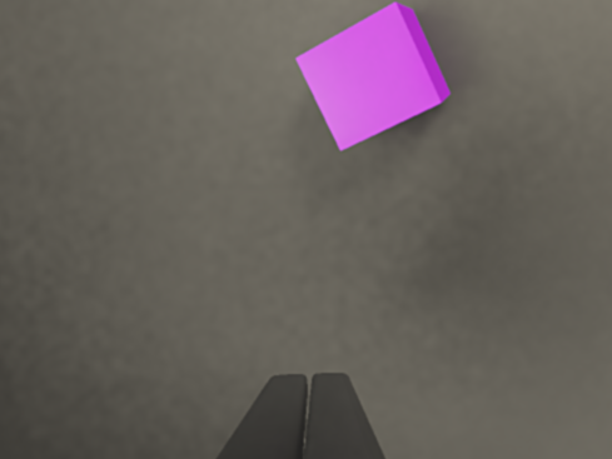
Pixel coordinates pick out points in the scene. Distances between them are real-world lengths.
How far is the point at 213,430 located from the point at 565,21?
127 mm

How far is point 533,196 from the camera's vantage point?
108mm

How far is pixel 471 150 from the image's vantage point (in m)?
0.109

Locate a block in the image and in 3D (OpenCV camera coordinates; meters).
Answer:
(373, 75), at (0.011, -0.026, 0.092)

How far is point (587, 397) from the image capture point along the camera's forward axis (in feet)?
0.384

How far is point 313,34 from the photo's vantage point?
112 mm

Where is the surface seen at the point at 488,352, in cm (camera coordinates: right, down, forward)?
(4.0, 2.7, 12.1)

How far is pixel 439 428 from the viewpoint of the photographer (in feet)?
0.428

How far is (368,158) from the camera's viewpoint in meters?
0.117

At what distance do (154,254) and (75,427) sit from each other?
0.212ft

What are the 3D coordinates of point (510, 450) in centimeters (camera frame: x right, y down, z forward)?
(4.6, 5.0, 12.7)

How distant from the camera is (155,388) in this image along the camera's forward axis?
15.4 centimetres

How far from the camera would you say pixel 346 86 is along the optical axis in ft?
0.310

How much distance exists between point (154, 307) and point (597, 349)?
0.340 feet
